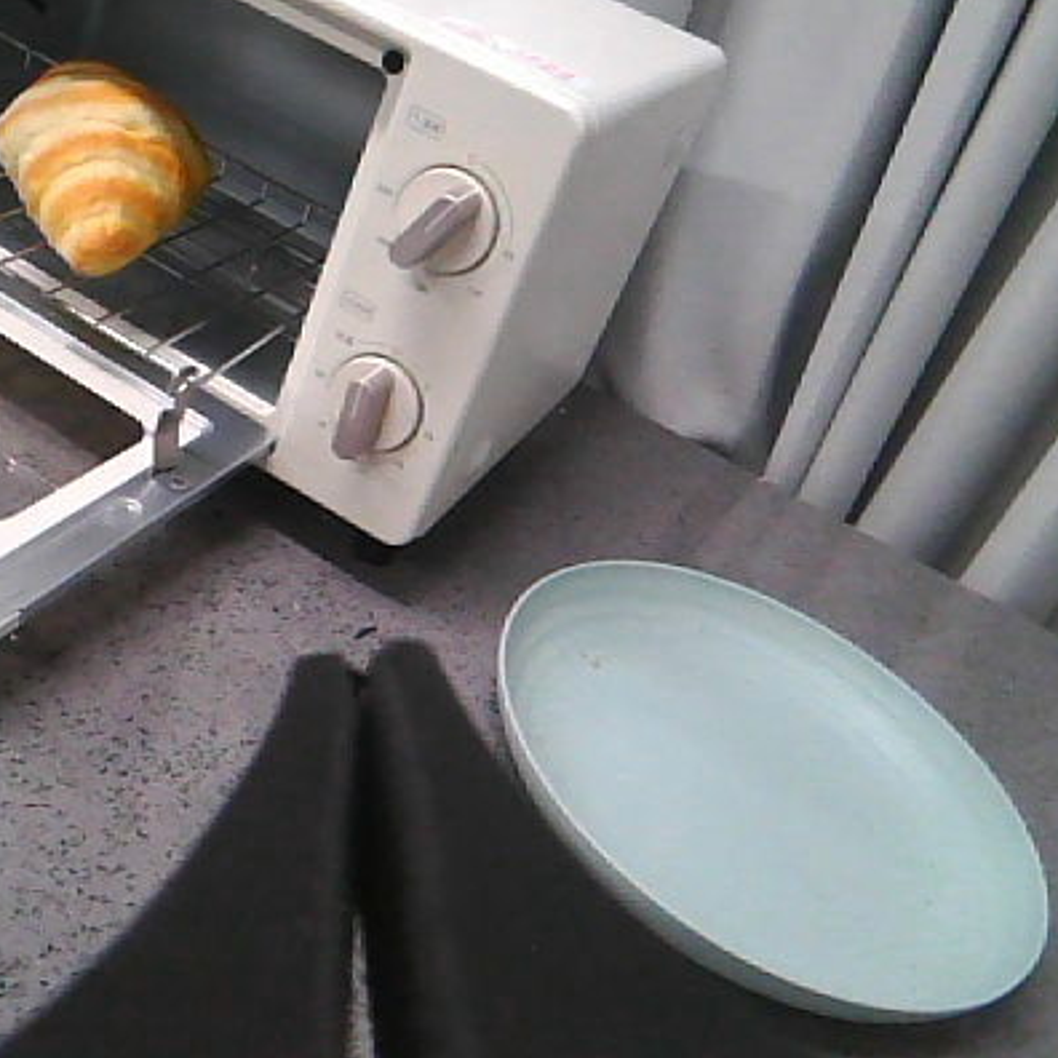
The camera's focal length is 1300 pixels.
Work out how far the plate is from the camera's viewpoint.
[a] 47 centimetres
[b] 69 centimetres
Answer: a
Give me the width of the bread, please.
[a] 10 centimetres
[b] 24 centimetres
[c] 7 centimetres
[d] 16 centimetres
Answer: c
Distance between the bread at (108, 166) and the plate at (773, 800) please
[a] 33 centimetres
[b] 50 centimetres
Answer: a
